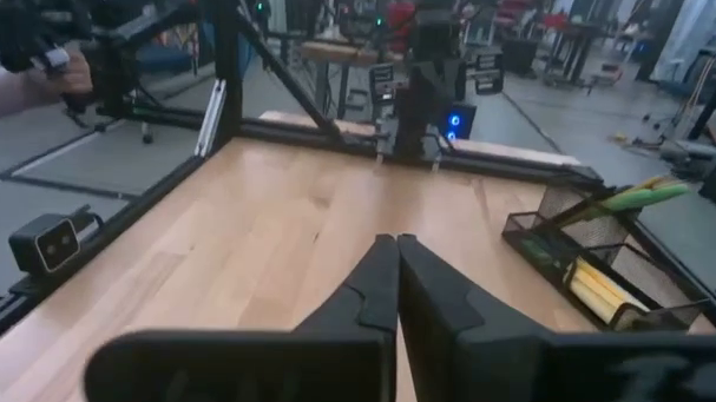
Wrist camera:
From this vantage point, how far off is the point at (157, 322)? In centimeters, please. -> 35.7 centimeters
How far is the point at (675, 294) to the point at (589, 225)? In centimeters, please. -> 11.6 centimeters
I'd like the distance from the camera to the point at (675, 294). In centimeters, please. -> 44.2 centimeters
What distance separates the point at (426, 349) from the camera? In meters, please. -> 0.076 meters
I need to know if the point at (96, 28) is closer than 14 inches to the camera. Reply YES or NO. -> NO
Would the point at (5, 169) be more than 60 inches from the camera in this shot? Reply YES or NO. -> YES
